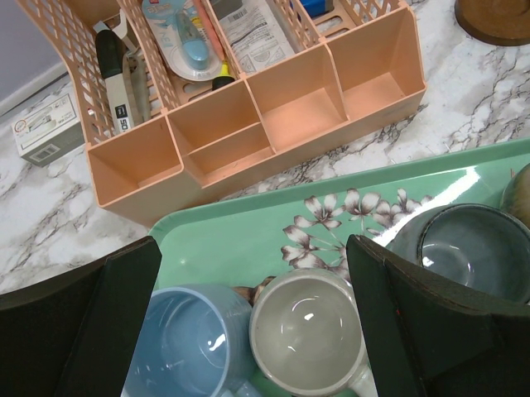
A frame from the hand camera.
| measured fingertip distance to the grey-blue cup at (x=192, y=351) | 21.4 centimeters |
| range to the green tray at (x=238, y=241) from gripper tips | 19.1 centimeters |
